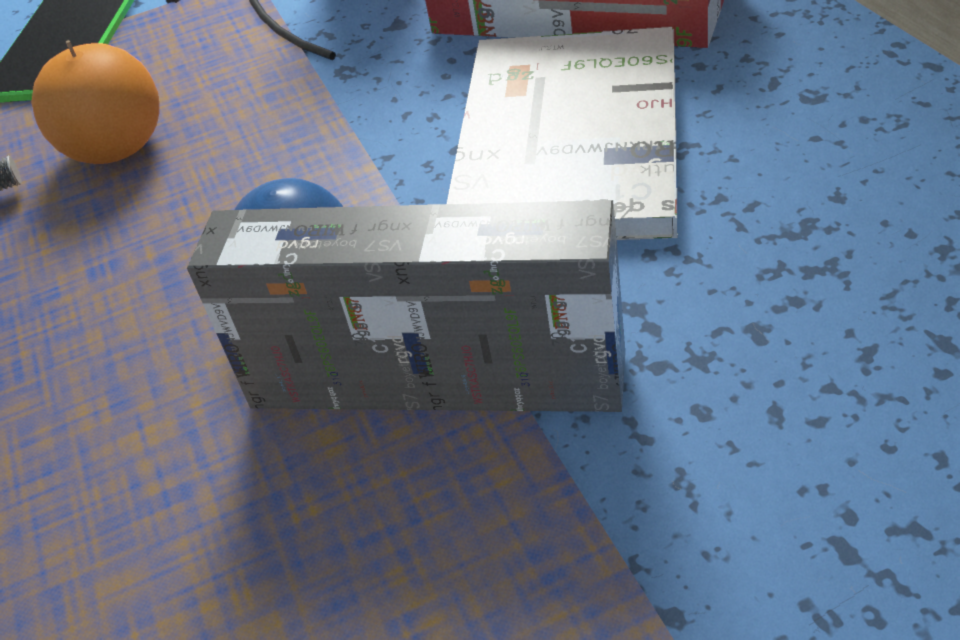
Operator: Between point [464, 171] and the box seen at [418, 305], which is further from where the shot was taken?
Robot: Point [464, 171].
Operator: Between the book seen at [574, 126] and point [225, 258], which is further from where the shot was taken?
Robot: The book seen at [574, 126].
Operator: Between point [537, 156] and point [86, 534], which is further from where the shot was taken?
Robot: Point [537, 156].
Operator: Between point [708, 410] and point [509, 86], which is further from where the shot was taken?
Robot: Point [509, 86].
